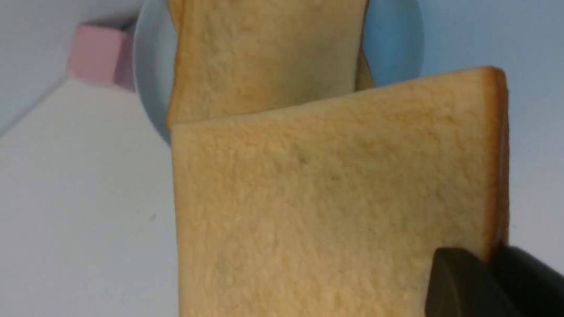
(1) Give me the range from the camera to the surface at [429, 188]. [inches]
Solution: 4.8 in
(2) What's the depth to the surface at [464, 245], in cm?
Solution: 11.6 cm
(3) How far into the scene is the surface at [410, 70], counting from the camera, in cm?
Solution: 29.6 cm
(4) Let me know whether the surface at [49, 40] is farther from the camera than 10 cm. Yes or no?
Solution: yes
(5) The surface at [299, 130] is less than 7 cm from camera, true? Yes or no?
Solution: no
